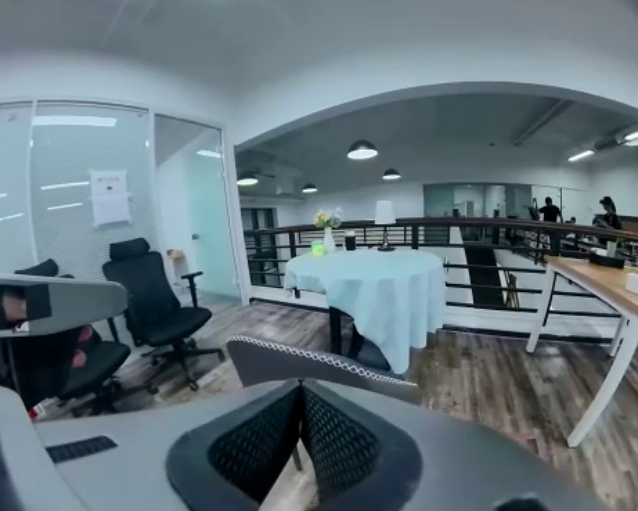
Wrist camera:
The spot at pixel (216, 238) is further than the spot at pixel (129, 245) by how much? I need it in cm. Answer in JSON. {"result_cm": 130}
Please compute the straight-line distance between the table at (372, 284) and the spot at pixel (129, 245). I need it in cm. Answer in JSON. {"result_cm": 180}
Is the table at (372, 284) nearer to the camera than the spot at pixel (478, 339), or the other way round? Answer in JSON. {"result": "table at (372, 284)"}
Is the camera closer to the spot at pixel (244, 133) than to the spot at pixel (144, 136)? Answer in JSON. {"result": false}
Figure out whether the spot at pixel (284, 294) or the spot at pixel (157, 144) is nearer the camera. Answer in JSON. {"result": "spot at pixel (157, 144)"}
